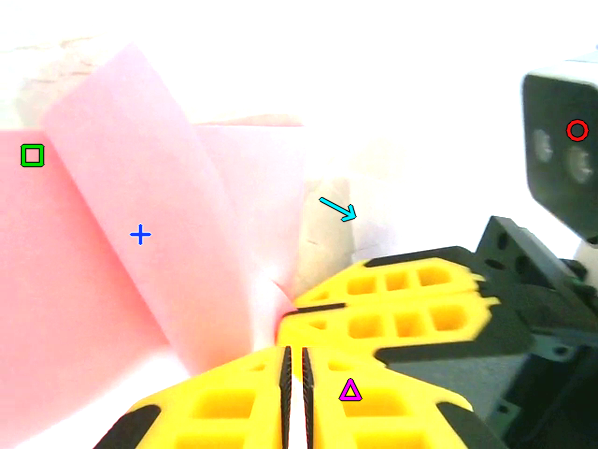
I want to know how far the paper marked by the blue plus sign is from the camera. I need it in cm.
roughly 8.0 cm

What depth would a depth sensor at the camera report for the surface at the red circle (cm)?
roughly 9.1 cm

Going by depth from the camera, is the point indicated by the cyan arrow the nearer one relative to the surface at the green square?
no

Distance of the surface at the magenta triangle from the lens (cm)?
roughly 7.0 cm

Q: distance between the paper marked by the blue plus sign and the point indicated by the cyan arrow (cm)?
roughly 8.5 cm

